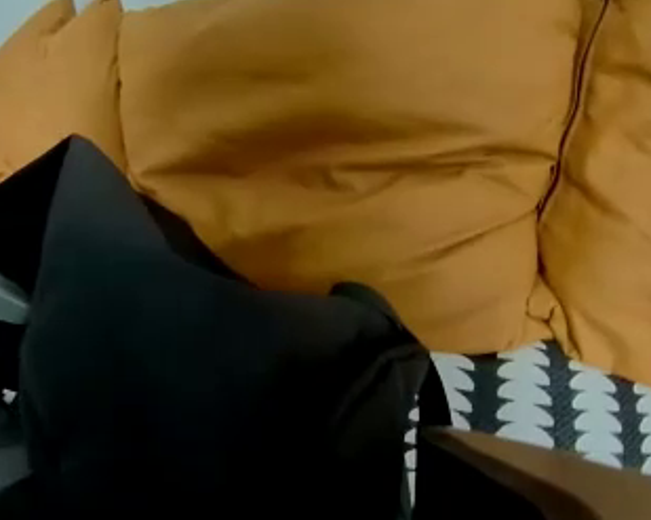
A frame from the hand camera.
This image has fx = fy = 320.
Query: What is the Euclidean distance between the spot at (304, 249) and the spot at (494, 3)?
[A] 46.3 cm [B] 85.5 cm [C] 25.1 cm
Result: [C] 25.1 cm
Query: What is the Euclidean distance between the spot at (534, 426) and the spot at (344, 110)?
[A] 66.2 cm [B] 28.2 cm [C] 43.2 cm [D] 101.3 cm
Result: [B] 28.2 cm
Query: What is the Euclidean distance between the spot at (531, 190) and the spot at (36, 131)?
[A] 67.3 cm [B] 29.3 cm [C] 44.4 cm
Result: [A] 67.3 cm
Query: what is distance of the spot at (344, 110) to the camera
[A] 23.7 cm [B] 11.7 cm
Result: [A] 23.7 cm
Query: depth from camera for the spot at (494, 3)
[A] 36.2 cm [B] 19.9 cm [C] 65.6 cm
Result: [B] 19.9 cm
Query: Checking: how far is the spot at (36, 131) from my camera right now?
[A] 23.4 cm [B] 37.8 cm
Result: [B] 37.8 cm
Query: The spot at (531, 190) vs the spot at (534, 426): is the first one farther from the camera?
[A] Yes [B] No
Result: [A] Yes
